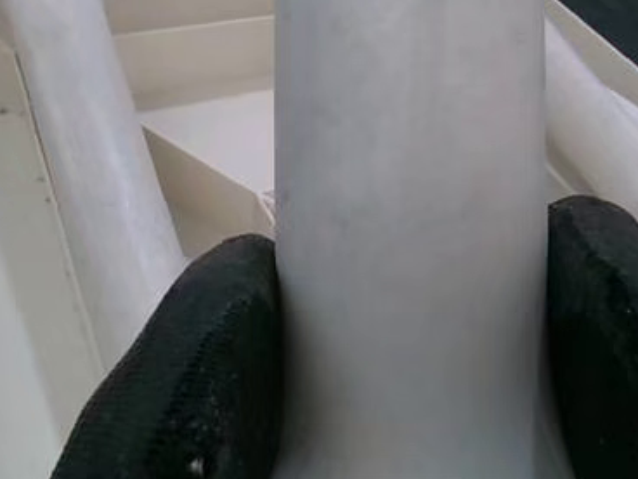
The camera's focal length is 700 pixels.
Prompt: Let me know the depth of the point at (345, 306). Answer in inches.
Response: About 3.2 inches.

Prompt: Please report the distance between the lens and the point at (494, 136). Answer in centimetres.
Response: About 7.8 centimetres.

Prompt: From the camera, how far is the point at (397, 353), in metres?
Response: About 0.079 metres.

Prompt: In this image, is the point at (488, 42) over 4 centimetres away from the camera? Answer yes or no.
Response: Yes.

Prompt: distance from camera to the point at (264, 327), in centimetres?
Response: About 8.0 centimetres.

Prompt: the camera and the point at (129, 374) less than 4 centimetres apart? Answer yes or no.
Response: No.

